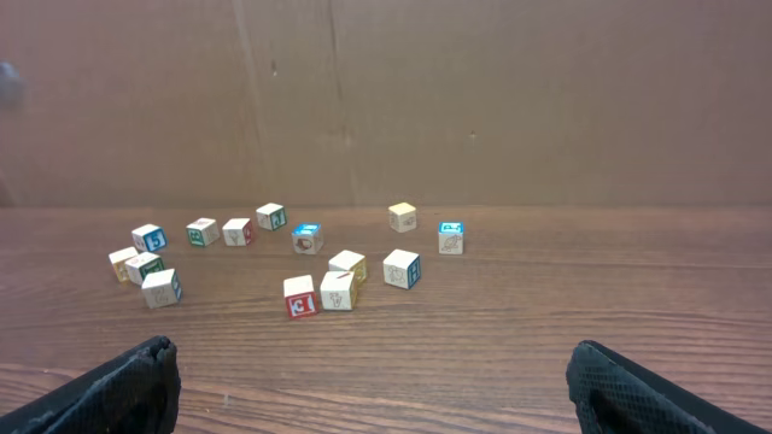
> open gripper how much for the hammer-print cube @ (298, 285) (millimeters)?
30
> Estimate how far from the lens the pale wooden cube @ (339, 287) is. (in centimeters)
39.7
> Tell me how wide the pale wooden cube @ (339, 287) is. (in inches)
1.5
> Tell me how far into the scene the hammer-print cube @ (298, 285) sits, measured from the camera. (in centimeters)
40.2
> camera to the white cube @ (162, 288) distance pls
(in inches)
16.9
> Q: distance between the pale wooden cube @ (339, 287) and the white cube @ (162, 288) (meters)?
0.203
